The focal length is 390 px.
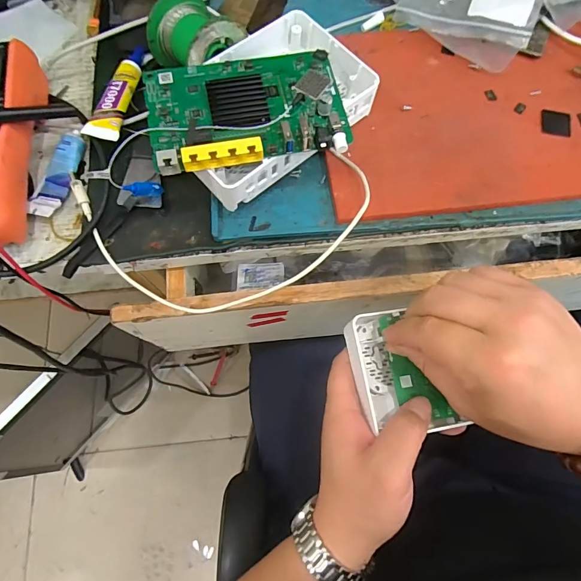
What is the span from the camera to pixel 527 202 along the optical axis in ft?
1.071

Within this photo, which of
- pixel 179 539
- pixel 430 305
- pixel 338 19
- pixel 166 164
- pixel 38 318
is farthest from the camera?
pixel 38 318

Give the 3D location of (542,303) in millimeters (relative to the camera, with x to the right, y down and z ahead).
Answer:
(146, 7, 226)

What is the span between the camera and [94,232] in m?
0.319

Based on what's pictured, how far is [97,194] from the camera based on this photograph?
327mm

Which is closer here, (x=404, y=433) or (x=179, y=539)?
(x=404, y=433)

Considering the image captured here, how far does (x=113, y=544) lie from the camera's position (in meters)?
0.934

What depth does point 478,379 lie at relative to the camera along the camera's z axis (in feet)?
0.695

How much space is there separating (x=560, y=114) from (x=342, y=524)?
1.270ft

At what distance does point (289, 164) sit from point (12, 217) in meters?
0.221

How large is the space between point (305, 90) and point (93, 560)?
1117mm

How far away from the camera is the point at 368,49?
1.237 ft

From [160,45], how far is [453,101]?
26.5 centimetres

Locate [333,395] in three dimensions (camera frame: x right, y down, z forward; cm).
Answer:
(3.2, 7.8, 29.2)

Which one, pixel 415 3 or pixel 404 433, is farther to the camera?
pixel 415 3

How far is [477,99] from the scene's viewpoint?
0.355 m

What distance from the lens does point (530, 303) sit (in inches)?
8.78

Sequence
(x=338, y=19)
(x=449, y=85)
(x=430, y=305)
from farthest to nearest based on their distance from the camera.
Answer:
1. (x=338, y=19)
2. (x=449, y=85)
3. (x=430, y=305)

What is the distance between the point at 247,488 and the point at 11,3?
55.0 cm

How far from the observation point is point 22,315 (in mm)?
995

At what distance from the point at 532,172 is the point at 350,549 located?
328 mm

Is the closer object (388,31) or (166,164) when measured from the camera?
(166,164)

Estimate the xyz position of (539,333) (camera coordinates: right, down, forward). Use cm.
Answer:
(13.5, 2.3, 21.2)
